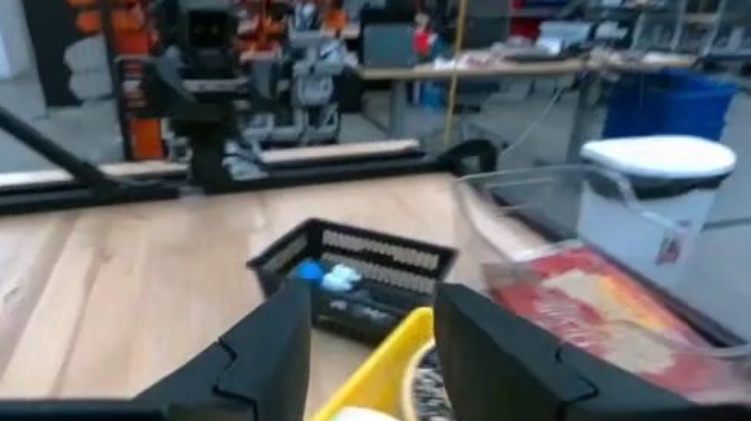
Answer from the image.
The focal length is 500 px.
distance from fingertips to the yellow basket at pixel <357, 380> (centimetres) = 19.5
distance from fingertips to the packet at pixel <592, 303> (centimetres) = 33.4
